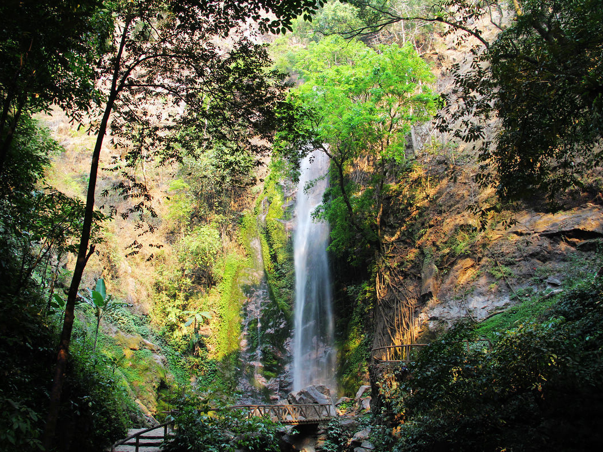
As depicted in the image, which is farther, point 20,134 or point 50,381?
point 20,134

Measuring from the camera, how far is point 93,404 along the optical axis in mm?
7070

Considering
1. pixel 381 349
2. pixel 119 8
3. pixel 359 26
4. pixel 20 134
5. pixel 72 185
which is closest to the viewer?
pixel 119 8

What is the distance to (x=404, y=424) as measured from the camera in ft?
25.0

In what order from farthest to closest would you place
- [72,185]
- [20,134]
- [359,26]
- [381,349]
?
[359,26] → [72,185] → [381,349] → [20,134]

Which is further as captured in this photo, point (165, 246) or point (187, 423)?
point (165, 246)

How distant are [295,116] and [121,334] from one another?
34.1 feet

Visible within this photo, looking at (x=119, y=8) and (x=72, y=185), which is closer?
(x=119, y=8)

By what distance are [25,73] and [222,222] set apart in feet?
47.2

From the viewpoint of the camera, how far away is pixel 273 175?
13866 millimetres

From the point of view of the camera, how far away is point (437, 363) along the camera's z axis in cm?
609

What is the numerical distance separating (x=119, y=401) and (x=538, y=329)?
8596 mm

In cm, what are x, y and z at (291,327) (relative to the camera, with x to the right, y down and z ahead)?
(-48, 486, 1776)

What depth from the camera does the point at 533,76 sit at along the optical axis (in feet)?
17.4

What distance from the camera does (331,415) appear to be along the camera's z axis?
12.1 m

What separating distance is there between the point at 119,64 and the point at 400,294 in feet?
34.7

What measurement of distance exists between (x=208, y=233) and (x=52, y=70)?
12799mm

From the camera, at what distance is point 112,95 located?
5.59 m

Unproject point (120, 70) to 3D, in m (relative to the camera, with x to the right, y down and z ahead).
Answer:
(-2.98, -2.56, 6.15)

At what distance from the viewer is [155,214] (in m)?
6.63

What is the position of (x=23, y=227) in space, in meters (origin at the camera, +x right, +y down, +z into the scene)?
(-5.61, 0.03, 7.58)

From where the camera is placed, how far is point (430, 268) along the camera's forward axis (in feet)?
39.9

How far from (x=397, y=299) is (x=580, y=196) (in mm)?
6087
